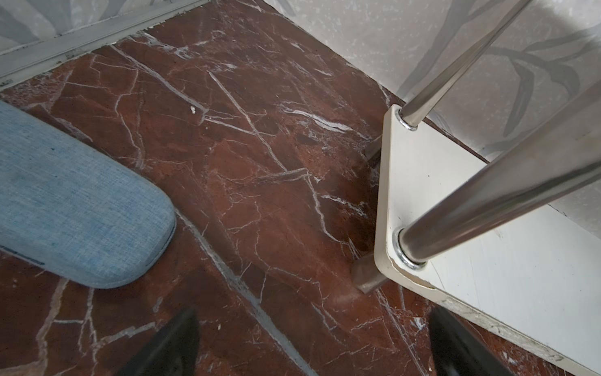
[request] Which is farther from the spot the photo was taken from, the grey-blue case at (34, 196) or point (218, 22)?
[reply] point (218, 22)
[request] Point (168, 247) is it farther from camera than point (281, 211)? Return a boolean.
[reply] false
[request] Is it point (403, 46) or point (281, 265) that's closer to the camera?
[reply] point (281, 265)
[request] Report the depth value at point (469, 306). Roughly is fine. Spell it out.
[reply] eight inches
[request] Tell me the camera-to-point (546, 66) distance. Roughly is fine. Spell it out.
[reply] sixteen inches
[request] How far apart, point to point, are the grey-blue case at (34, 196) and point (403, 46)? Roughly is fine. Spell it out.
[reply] twenty inches
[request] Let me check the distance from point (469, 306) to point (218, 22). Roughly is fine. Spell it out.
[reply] sixteen inches
